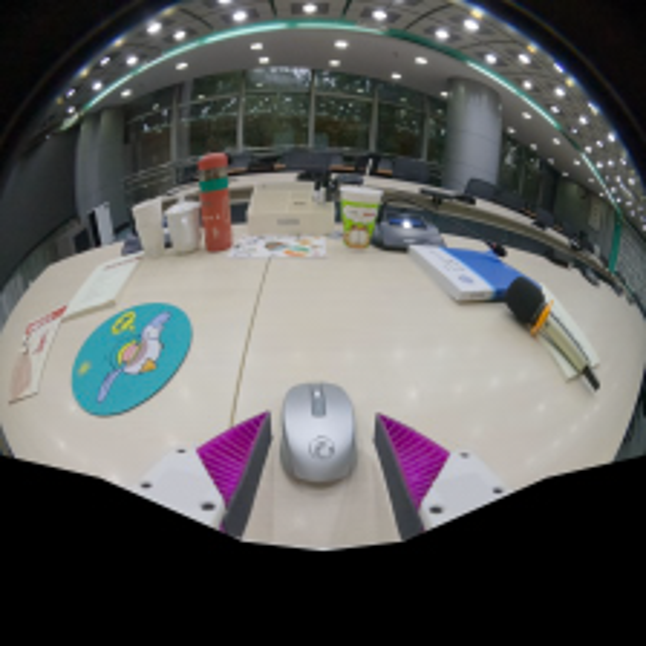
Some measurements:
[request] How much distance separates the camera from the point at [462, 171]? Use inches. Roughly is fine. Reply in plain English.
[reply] From where the picture was taken, the point at [462, 171] is about 117 inches away.
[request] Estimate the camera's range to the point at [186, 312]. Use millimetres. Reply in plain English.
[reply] Along the camera's viewing axis, the point at [186, 312] is 337 millimetres out.
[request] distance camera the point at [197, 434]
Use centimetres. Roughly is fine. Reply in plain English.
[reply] Relative to the camera, the point at [197, 434] sits at a depth of 20 centimetres.
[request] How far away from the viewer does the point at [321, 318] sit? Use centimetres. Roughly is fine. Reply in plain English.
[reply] Seen from the camera, the point at [321, 318] lies at a depth of 34 centimetres.
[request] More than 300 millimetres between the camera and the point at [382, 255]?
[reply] yes
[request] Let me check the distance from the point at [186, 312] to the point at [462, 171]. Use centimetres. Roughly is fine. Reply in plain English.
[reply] Going straight from the point at [186, 312] to the point at [462, 171] covers 429 centimetres.
